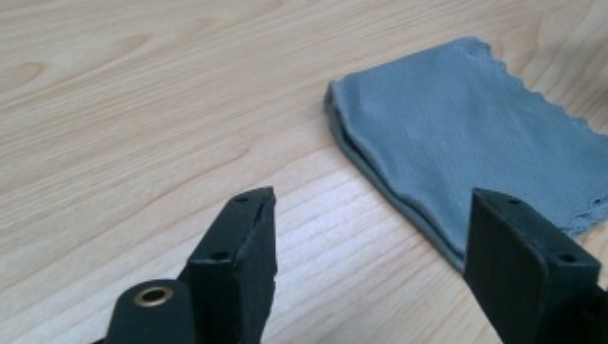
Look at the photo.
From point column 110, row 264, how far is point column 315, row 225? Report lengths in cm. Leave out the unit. 7.1
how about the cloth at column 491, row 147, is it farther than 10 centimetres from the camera yes
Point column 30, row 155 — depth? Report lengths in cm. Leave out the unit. 16.8
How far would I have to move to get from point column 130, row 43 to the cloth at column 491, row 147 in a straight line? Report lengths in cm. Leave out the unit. 18.5
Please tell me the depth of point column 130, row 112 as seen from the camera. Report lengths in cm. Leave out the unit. 18.9
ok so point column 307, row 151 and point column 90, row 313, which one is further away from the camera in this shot point column 307, row 151
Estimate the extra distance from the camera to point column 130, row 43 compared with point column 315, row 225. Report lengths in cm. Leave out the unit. 6.2
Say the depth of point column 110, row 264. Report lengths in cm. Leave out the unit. 14.1
